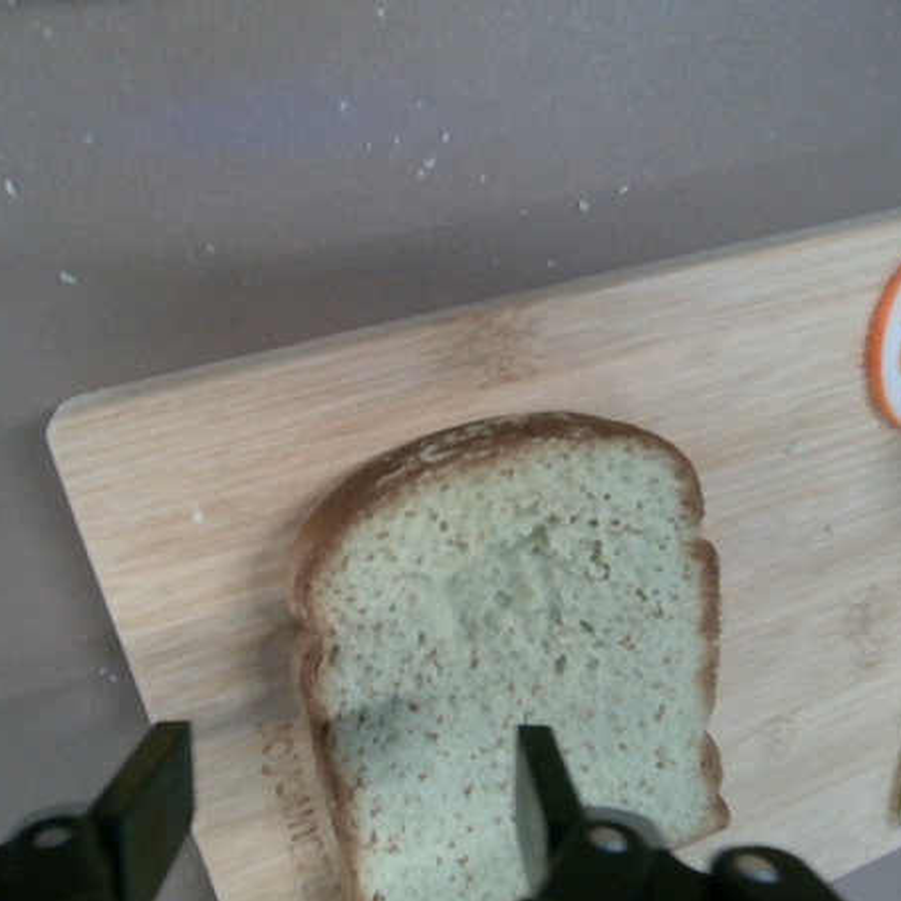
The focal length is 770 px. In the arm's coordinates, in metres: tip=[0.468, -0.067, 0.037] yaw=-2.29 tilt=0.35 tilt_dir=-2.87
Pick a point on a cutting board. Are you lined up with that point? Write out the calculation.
Cutting board: pixel (729, 352)
Spot straight below the gripper: (343, 719)
Offset right in the image ≈ 0.107 m
Offset up in the image ≈ 0.077 m
Image right, in the arm's axes = (cos(yaw), sin(yaw)) = (cos(-2.29), sin(-2.29)) = (-0.659, -0.752)
Image up, in the arm's axes = (-sin(yaw), cos(yaw)) = (0.752, -0.659)
Move = offset right * image right + offset up * image up = 0.107 * (-0.659, -0.752) + 0.077 * (0.752, -0.659) = (-0.013, -0.131) m
New position = tip + move = (0.468, -0.067) + (-0.013, -0.131) = (0.455, -0.198) m
Distance to move = sqrt((-0.013)^2 + (-0.131)^2) = 0.132 m
Lined up (within 0.02 m)? 0.132 >= 0.02, so no
